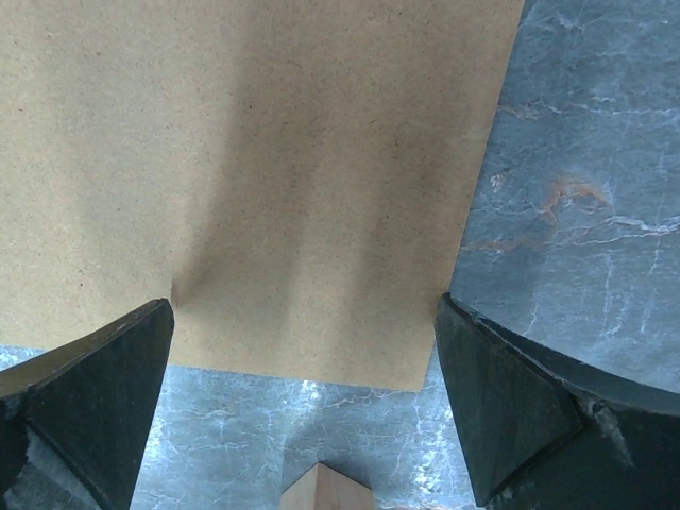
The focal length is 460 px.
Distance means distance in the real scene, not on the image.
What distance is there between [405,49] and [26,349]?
0.169 meters

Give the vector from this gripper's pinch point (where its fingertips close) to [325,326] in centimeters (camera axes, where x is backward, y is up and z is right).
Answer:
(-1.0, -0.7, 0.8)

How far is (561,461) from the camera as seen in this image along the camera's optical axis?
0.077 meters

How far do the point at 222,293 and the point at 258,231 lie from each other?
0.089 ft

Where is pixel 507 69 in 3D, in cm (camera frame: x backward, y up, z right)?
(-12.1, 4.7, 4.3)

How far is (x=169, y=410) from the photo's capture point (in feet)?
0.590

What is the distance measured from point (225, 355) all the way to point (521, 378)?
108 mm

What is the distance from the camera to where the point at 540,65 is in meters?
0.120

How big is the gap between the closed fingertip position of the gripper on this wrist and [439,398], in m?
0.066

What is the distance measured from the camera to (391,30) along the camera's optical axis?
11.6 cm

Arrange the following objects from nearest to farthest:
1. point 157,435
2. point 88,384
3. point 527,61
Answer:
point 88,384
point 527,61
point 157,435

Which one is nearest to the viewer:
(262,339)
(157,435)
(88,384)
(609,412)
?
(609,412)

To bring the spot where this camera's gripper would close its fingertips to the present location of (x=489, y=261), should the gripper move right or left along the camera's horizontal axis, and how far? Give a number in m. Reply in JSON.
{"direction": "right", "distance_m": 0.059}

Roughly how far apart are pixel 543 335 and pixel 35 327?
180mm

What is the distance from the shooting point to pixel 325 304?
0.507 feet

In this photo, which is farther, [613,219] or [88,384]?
[613,219]

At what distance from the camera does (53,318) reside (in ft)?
0.517

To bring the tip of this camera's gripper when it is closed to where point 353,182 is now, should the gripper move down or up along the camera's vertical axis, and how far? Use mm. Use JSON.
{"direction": "up", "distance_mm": 38}

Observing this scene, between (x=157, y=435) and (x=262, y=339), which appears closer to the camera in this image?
(x=262, y=339)

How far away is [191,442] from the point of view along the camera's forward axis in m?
0.188

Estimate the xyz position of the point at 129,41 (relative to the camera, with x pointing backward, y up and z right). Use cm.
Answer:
(-11.6, 5.6, -5.5)

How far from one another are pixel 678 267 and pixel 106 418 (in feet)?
0.542

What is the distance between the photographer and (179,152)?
13.0 centimetres

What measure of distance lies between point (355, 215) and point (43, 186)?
0.096 metres

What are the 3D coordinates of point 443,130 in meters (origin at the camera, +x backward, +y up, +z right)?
(-0.128, 0.034, 0.028)

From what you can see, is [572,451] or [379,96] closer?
[572,451]

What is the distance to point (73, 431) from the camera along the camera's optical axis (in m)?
0.083
